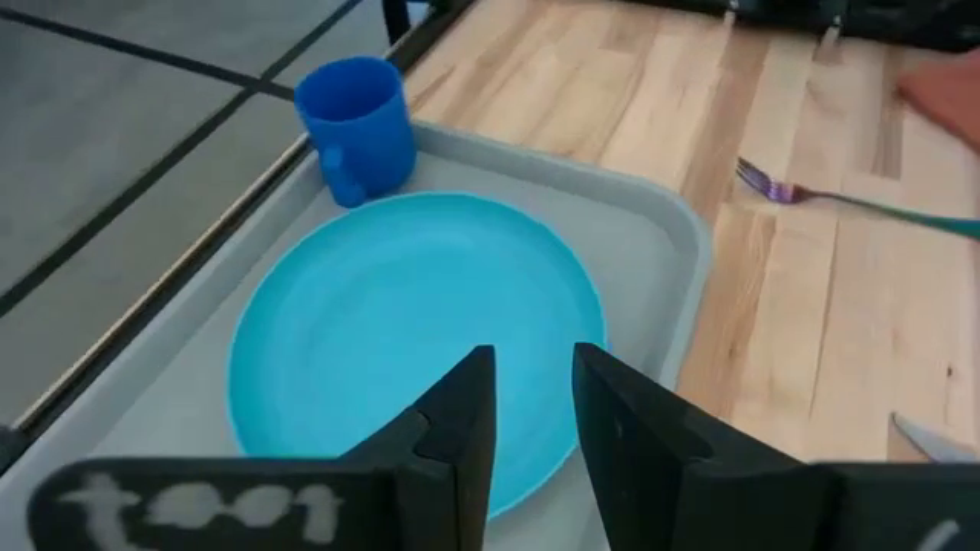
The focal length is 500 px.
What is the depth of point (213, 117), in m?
2.084
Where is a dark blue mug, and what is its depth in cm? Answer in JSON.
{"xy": [365, 144], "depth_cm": 40.0}
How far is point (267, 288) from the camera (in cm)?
37.1
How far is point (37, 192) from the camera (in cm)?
187.7
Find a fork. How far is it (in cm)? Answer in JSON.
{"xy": [787, 193], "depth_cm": 43.2}
